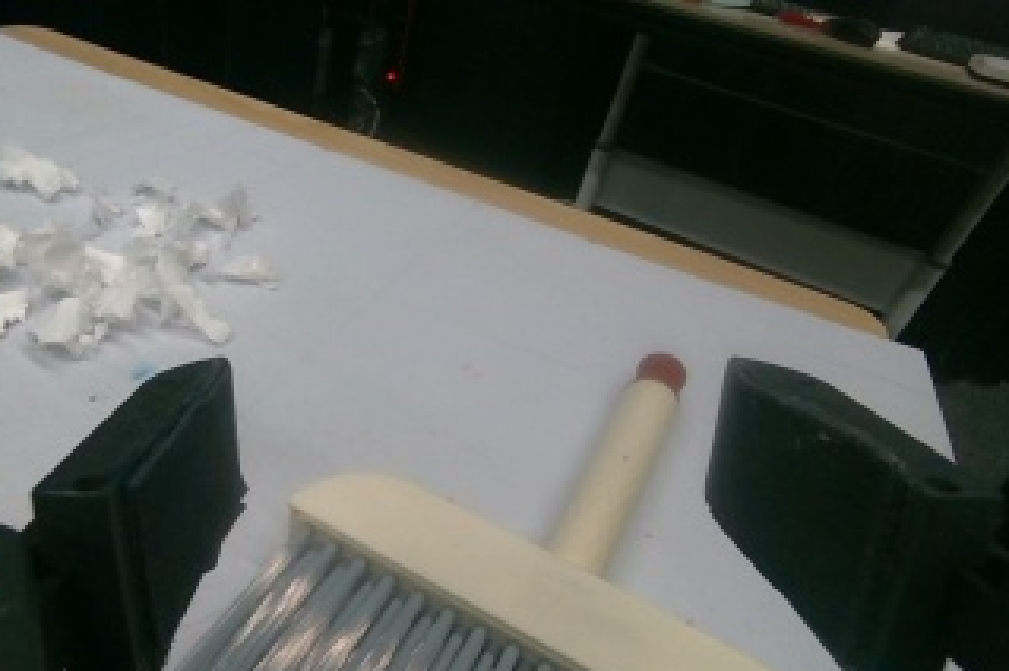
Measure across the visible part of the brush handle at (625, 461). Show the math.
Real span ≈ 2.0 cm
Opposite edges: (598, 448), (646, 472)
Span in the image = sqrt((646 - 598)^2 + (472 - 448)^2) = 54 px
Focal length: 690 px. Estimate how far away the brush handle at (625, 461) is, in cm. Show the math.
Distance from the camera = focal length * real span / span in the image = 690 * 2.0 / 54 = 25.6 cm
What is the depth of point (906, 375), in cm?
37.9
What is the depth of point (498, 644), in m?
0.188
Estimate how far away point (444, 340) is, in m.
0.326
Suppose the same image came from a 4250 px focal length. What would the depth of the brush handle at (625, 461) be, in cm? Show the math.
Distance from the camera = focal length * real span / span in the image = 4250 * 2.0 / 54 = 157.4 cm
